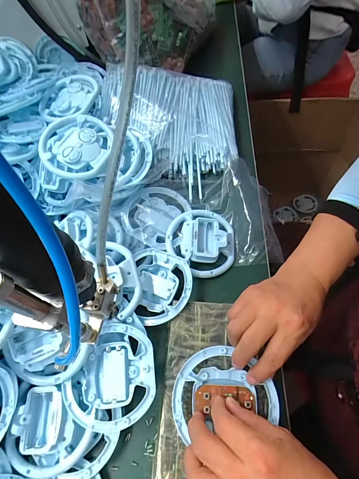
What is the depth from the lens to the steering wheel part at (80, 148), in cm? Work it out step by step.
Edge pixels: (38, 147), (111, 147)
Actual span across the line of sight ≈ 10.5 cm
Apparent span = 111 - 38 = 73 px
Focal length ≈ 280 px
Distance from the camera = focal length × actual span / apparent span = 280 × 10.5 / 73 = 40.3 cm
